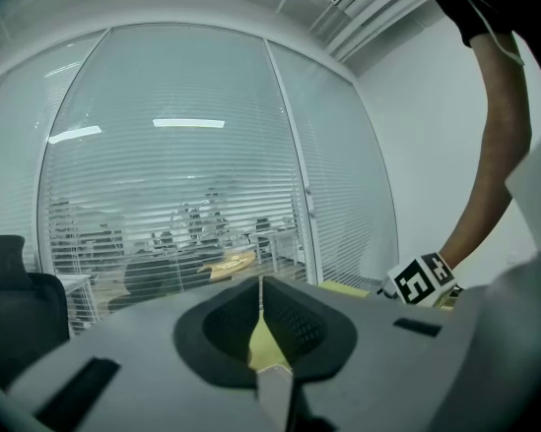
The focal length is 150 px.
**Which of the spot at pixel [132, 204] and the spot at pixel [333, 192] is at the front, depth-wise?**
the spot at pixel [132, 204]

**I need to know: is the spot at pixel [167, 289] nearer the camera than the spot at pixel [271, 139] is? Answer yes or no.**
yes

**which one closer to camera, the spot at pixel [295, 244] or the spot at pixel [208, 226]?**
the spot at pixel [208, 226]

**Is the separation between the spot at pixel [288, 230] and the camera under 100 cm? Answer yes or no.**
yes

